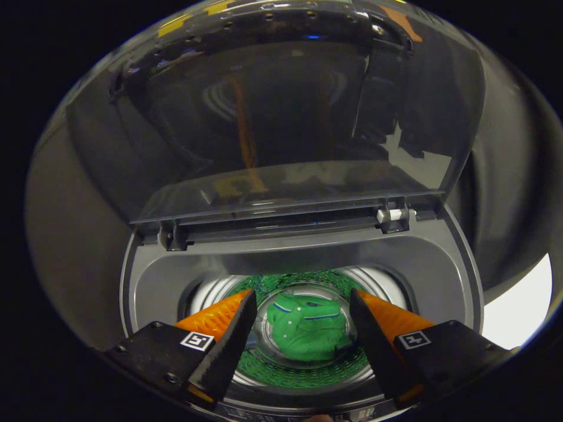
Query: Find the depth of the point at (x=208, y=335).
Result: 7.3 centimeters.
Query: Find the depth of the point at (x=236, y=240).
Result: 17.7 centimeters.
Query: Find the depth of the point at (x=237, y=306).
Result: 11.9 centimeters.
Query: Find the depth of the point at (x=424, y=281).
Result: 15.5 centimeters.
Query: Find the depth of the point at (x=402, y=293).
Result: 18.2 centimeters.
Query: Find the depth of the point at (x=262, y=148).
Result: 12.3 centimeters.
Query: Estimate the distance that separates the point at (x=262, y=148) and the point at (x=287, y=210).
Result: 6.6 centimeters.
